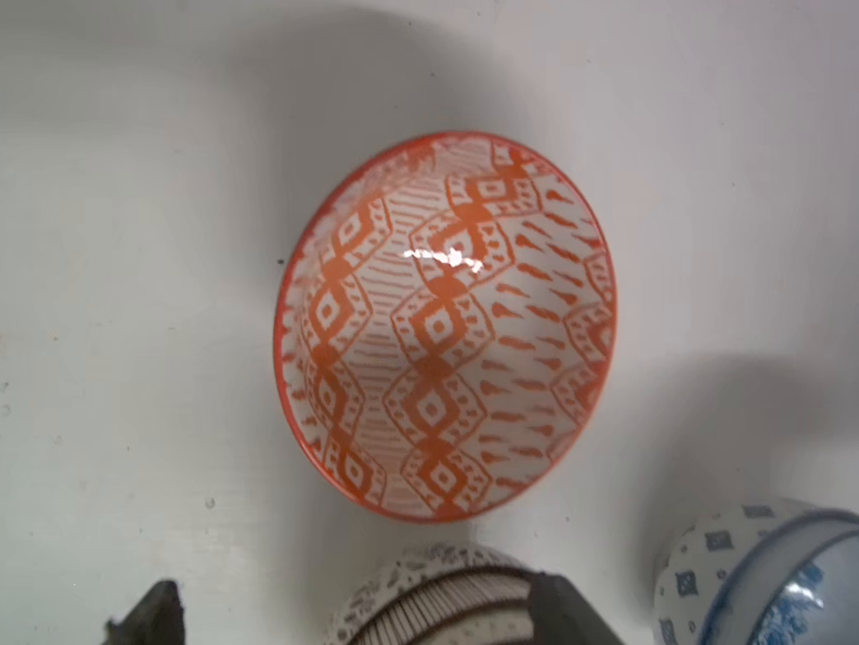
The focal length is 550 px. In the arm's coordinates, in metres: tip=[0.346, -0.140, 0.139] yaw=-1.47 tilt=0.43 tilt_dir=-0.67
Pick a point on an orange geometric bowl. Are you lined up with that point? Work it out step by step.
Orange geometric bowl: pixel (443, 324)
Where the gripper would land: (289, 432)
Offset right in the picture: about 0.071 m
Offset up in the picture: about 0.017 m
Picture right, in the arm's axes = (cos(yaw), sin(yaw)) = (cos(-1.47), sin(-1.47)) = (0.101, -0.995)
Picture up, in the arm's axes = (-sin(yaw), cos(yaw)) = (0.995, 0.101)
Move = offset right * picture right + offset up * picture up = 0.071 * (0.101, -0.995) + 0.017 * (0.995, 0.101) = (0.024, -0.069) m
Goal = tip + move = (0.346, -0.140) + (0.024, -0.069) = (0.370, -0.209) m
Length of the move = sqrt(0.024^2 + (-0.069)^2) = 0.073 m
Lined up (within 0.02 m)? 0.073 >= 0.02, so no
